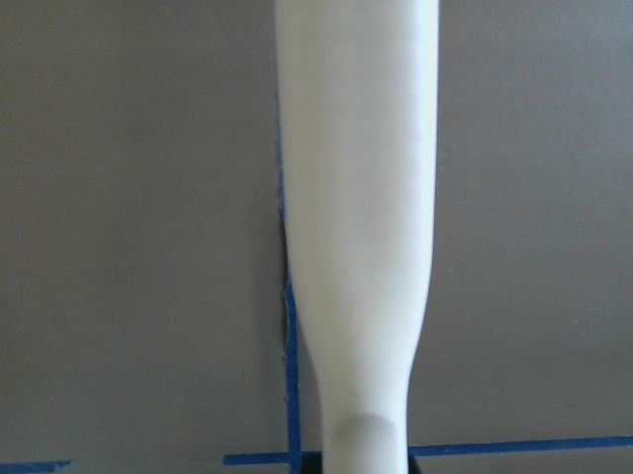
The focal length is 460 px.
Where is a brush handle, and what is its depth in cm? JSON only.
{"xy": [357, 59], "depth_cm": 14.1}
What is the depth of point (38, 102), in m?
0.320
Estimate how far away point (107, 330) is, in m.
0.355
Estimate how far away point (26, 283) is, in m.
0.346
